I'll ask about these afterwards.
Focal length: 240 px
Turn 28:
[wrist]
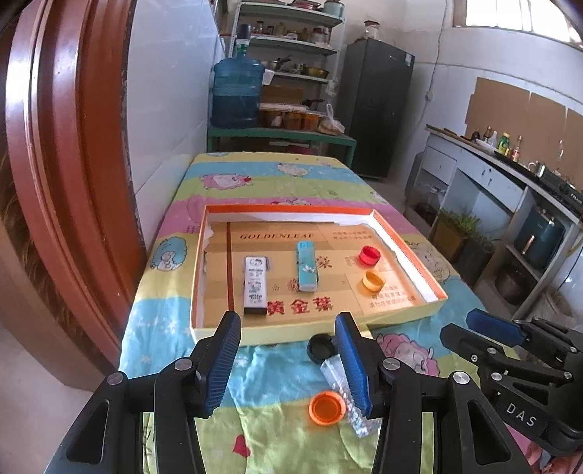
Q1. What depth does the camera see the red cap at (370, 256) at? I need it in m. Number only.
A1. 0.354

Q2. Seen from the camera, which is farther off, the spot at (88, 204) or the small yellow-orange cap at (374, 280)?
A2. small yellow-orange cap at (374, 280)

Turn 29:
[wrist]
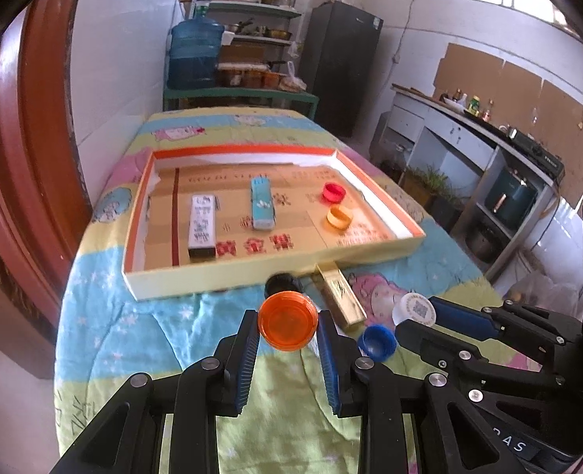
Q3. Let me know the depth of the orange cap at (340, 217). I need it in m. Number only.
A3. 0.287

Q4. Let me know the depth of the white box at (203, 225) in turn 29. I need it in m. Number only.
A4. 0.218

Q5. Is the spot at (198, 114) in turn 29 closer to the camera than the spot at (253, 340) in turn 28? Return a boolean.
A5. False

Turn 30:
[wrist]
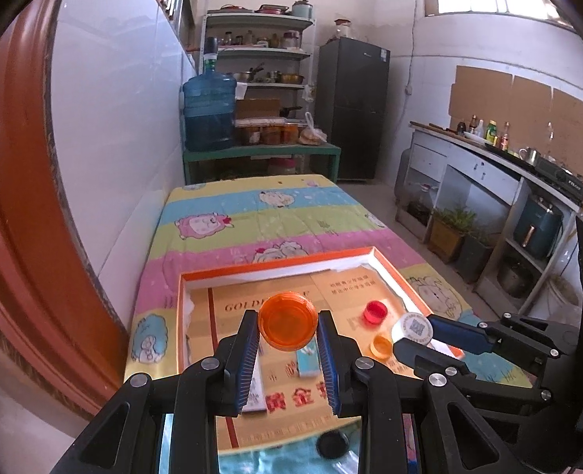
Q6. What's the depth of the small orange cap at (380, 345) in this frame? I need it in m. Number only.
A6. 0.250

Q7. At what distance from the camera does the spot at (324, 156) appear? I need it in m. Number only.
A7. 2.295

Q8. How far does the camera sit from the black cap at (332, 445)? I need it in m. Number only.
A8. 0.148

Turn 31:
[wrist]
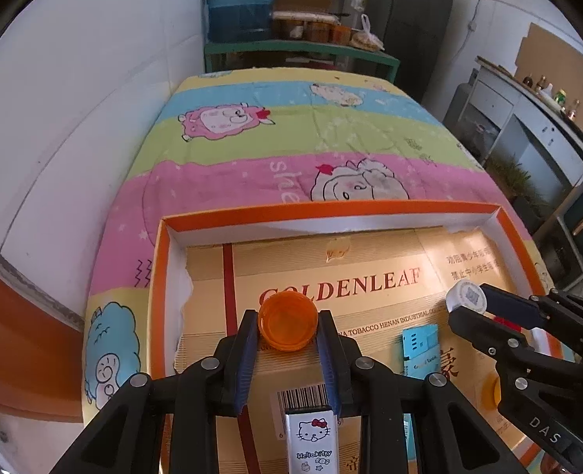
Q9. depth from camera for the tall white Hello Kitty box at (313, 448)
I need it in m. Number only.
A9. 0.080

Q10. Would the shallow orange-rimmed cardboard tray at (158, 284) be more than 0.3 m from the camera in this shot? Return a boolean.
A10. False

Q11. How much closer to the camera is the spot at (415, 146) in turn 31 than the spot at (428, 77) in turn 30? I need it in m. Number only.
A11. 1.295

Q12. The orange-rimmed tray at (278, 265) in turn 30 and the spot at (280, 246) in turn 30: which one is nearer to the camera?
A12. orange-rimmed tray at (278, 265) in turn 30

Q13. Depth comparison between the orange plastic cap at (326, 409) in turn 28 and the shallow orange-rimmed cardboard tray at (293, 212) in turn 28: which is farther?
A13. shallow orange-rimmed cardboard tray

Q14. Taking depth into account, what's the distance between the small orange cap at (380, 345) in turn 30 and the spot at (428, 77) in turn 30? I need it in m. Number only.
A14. 2.362

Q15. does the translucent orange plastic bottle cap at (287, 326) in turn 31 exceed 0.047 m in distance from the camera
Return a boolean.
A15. True

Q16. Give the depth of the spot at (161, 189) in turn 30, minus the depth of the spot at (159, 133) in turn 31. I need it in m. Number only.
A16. 0.333

